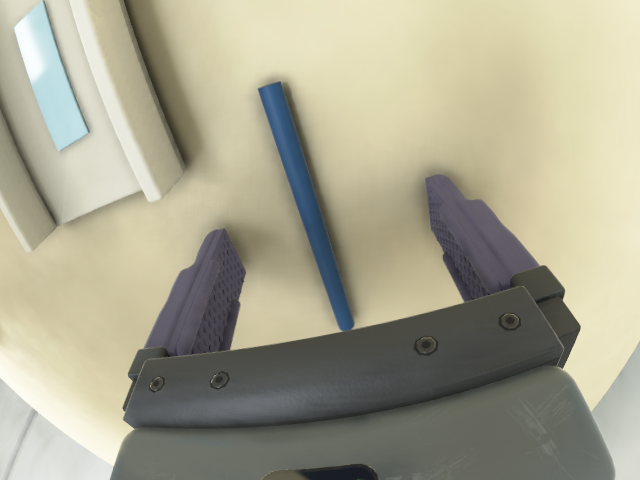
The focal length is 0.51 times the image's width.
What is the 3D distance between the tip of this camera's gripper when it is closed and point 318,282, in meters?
0.04

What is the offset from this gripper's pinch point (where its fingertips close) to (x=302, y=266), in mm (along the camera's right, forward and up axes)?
(-14, 22, -20)

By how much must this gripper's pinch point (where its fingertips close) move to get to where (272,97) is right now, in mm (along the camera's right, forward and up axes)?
(-23, -34, 50)

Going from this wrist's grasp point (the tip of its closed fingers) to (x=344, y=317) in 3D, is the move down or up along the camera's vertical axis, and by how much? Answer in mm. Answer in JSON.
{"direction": "down", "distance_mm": 50}

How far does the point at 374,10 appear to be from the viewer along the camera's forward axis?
0.11 m

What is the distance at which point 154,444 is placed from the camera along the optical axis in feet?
0.17

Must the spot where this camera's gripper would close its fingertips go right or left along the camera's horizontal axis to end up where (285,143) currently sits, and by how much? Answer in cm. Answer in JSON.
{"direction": "left", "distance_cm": 1.8}

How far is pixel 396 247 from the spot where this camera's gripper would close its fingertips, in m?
0.04

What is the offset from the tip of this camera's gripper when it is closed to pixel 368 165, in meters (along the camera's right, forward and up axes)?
(0.018, -0.008, 0.028)

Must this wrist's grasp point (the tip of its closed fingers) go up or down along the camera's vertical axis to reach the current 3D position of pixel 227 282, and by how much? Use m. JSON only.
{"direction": "down", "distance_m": 0.025}

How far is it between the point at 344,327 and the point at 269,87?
136mm

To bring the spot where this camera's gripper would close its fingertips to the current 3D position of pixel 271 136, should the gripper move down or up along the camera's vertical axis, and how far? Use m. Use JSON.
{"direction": "up", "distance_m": 0.039}

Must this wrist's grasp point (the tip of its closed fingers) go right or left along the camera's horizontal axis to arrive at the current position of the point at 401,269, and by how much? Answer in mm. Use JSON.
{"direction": "right", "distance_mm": 41}

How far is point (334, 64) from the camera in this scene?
0.397 ft

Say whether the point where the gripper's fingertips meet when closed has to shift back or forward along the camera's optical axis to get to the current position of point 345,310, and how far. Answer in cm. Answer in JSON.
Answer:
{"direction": "forward", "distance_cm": 2.8}

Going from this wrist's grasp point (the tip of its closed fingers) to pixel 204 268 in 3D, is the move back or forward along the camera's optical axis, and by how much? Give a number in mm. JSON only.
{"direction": "back", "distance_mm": 28}

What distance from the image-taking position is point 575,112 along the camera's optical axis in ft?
0.41

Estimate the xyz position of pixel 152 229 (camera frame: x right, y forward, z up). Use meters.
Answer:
(-0.090, 0.162, 0.006)
